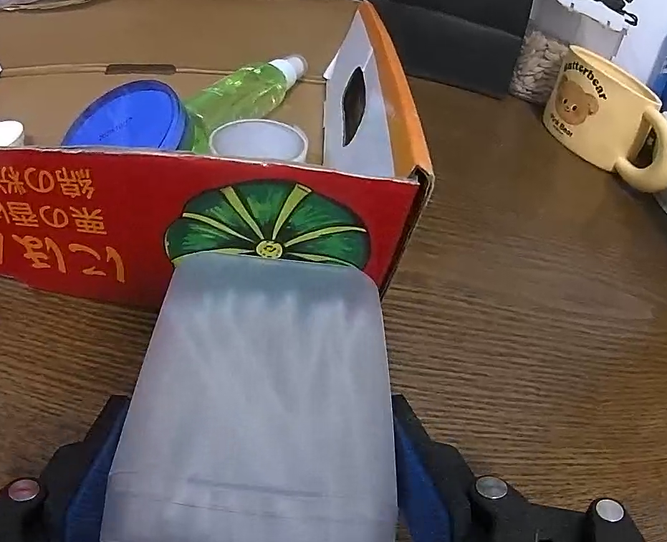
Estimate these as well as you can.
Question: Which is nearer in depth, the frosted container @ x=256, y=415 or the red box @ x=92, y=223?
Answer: The closer one is the frosted container.

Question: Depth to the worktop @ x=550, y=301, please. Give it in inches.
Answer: The camera is 7.6 in from the worktop @ x=550, y=301.

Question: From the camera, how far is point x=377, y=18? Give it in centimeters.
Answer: Maybe 22.1 cm.

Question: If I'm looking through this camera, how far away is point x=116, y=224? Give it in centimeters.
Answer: 11.5 cm from the camera.

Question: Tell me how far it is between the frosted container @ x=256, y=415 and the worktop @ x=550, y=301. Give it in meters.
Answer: Looks like 0.159 m.

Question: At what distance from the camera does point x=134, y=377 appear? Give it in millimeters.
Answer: Estimated at 130 mm.

